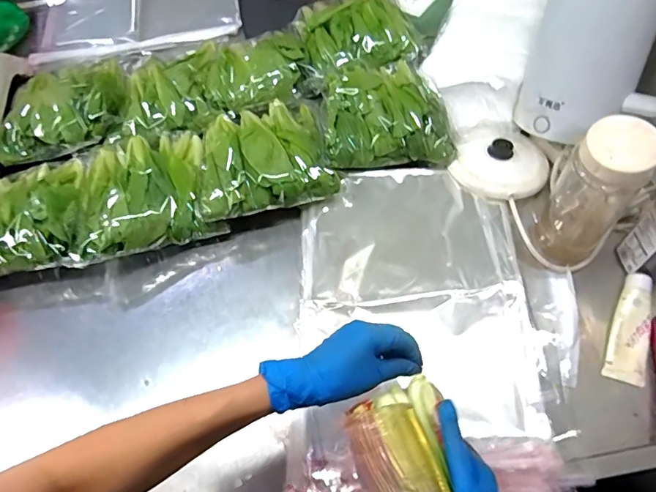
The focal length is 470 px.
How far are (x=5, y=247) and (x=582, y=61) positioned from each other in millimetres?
840

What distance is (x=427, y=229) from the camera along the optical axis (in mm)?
645

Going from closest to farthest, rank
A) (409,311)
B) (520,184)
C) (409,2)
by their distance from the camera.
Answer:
(409,311) → (520,184) → (409,2)

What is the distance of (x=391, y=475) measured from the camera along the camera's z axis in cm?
35.9

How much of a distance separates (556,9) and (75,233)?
741 millimetres

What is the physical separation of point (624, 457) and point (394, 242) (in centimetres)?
34.8

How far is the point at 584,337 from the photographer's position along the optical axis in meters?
0.58

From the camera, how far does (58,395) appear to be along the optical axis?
2.003 ft

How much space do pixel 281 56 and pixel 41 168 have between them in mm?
410

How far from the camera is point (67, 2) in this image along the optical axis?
40.74 inches

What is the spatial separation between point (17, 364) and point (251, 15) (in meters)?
0.82

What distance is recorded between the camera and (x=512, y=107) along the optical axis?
71.1 centimetres

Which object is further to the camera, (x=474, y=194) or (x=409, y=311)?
(x=474, y=194)

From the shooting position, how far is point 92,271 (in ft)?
2.25

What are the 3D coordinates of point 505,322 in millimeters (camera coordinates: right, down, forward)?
(211, 91, 564)

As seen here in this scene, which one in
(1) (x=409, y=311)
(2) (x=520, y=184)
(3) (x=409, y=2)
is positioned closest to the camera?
(1) (x=409, y=311)

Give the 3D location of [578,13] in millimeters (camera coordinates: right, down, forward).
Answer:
(343, -318, 650)

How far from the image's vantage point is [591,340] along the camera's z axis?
57.4 centimetres

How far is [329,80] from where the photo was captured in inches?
29.94

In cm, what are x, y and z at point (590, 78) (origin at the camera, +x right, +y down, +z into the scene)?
(36.8, -23.5, 66.6)

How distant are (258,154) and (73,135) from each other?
32.9cm

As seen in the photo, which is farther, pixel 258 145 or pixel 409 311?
pixel 258 145

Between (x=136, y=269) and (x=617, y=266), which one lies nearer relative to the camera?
(x=617, y=266)
